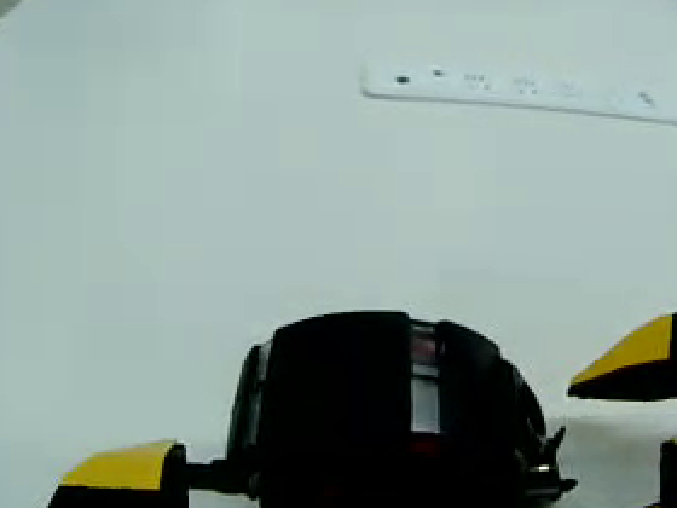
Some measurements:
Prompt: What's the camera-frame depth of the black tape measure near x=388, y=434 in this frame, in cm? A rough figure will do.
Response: About 11 cm.

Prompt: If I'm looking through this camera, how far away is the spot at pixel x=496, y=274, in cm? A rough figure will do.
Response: About 25 cm.

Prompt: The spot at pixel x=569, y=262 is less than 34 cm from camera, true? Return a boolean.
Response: True

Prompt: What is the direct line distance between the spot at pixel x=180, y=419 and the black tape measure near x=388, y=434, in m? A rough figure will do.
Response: About 0.12 m.

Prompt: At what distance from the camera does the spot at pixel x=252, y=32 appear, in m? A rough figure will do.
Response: About 0.44 m.

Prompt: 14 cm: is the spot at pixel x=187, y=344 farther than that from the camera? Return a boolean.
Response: True

